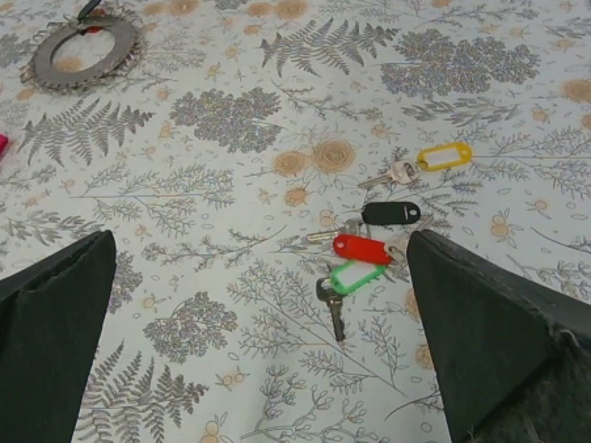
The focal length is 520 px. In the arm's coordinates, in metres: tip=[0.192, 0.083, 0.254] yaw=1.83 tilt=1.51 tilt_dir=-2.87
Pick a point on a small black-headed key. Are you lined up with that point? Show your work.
Small black-headed key: pixel (381, 214)
Spot straight below the gripper: (333, 421)
Gap right in the image ≈ 0.053 m
Gap up in the image ≈ 0.159 m
Image right, in the arm's axes = (cos(yaw), sin(yaw)) = (cos(1.83), sin(1.83)) = (-0.256, 0.967)
Image up, in the arm's axes = (-sin(yaw), cos(yaw)) = (-0.967, -0.256)
Move = gap right · image right + gap up · image up = 0.053 · (-0.256, 0.967) + 0.159 · (-0.967, -0.256) = (-0.167, 0.011) m
New position = tip + move = (0.192, 0.083) + (-0.167, 0.011) = (0.025, 0.094) m
Distance to move = √((-0.167)² + 0.011²) = 0.167 m
Lined up (within 0.02 m)? 0.167 ≥ 0.02, so no
